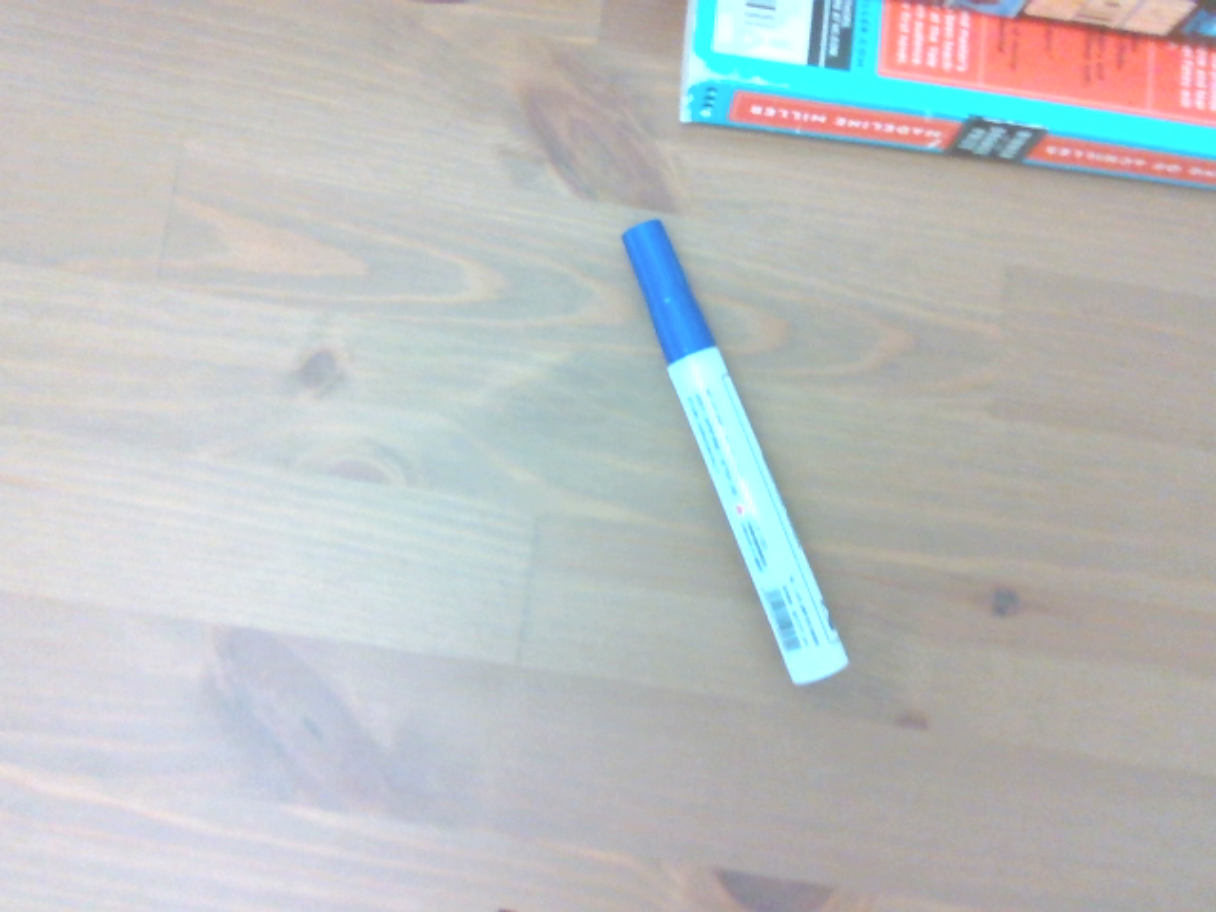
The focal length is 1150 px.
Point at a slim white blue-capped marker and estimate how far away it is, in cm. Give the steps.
Location: (736, 451)
Endpoints: (636, 225), (824, 680)
Apparent size = √((824 - 636)² + (680 - 225)²) = 492 px
Physical size ≈ 13.7 cm
Depth = focal length · physical size / apparent size = 1150 · 13.7 / 492 = 32.0 cm
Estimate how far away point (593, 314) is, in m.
0.337
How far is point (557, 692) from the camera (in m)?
0.327
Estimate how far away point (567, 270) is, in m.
0.338
